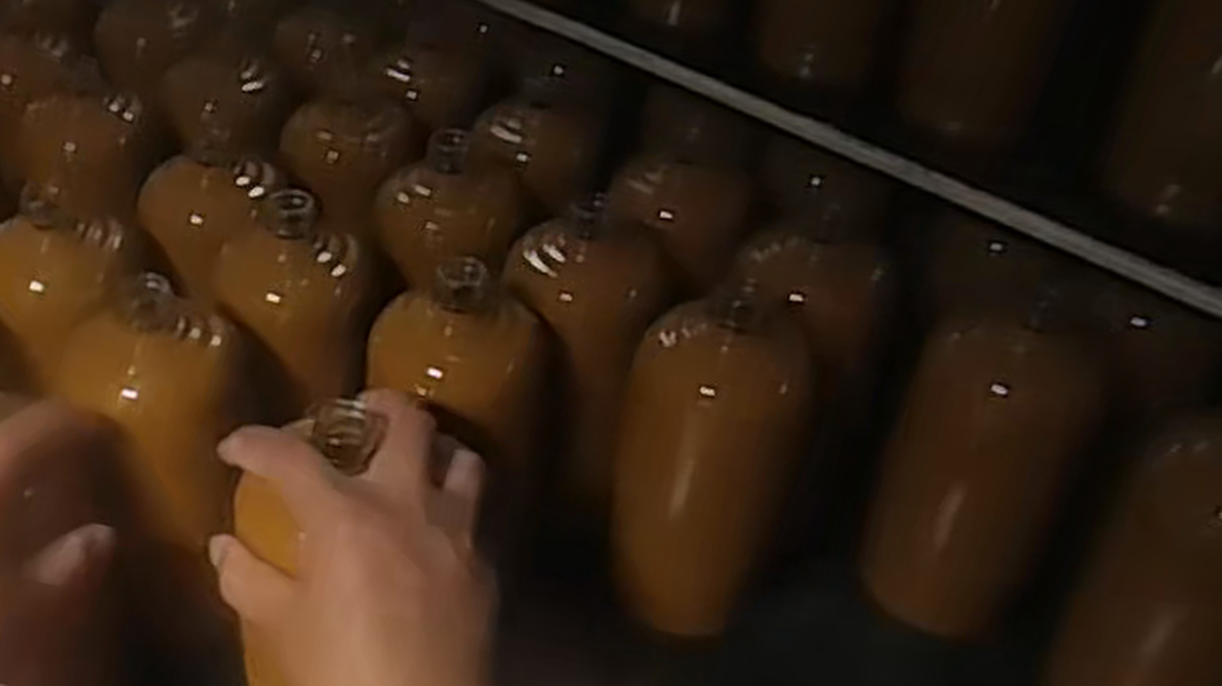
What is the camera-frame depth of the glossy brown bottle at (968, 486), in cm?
60.5
